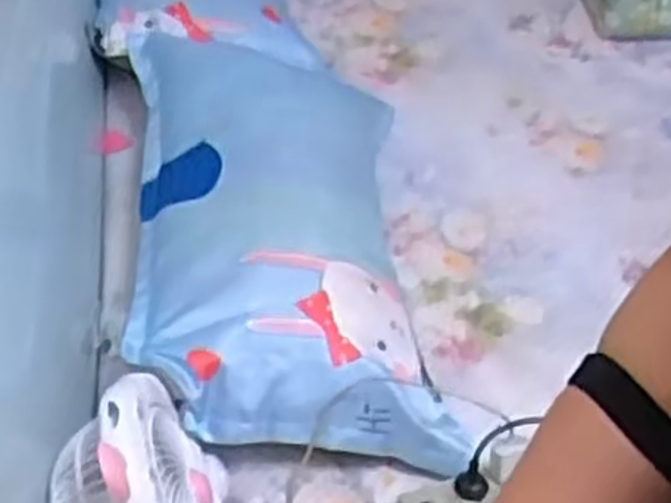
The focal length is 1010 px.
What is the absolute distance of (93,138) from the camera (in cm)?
158.4

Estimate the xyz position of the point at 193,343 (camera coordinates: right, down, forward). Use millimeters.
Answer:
(-156, 101, 1111)

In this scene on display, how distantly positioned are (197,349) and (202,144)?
37.0 centimetres

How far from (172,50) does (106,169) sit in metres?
0.21

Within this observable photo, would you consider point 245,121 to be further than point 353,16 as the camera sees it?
No

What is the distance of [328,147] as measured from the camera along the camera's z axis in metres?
1.50

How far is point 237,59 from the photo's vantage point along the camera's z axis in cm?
159.1

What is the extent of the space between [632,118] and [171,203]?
0.77 meters

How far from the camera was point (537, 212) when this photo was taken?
1480mm

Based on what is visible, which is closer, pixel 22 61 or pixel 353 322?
pixel 353 322

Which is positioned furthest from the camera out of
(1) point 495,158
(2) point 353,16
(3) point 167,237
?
(2) point 353,16

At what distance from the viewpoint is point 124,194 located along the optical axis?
157.2 cm

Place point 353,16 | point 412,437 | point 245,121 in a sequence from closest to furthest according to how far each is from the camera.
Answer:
point 412,437 < point 245,121 < point 353,16

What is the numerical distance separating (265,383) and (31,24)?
2.558 feet

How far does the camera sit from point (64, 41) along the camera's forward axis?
5.318 ft

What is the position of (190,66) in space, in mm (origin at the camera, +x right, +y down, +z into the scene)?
(-221, -282, 1546)

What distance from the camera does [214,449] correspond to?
44.21 inches

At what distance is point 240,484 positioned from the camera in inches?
45.16

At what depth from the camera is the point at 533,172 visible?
5.093 feet

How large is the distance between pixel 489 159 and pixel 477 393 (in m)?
0.44

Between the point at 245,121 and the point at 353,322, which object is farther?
the point at 245,121

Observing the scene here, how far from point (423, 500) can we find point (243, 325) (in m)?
0.28

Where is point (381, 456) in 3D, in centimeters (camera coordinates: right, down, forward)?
(5.3, 23.6, 116.4)
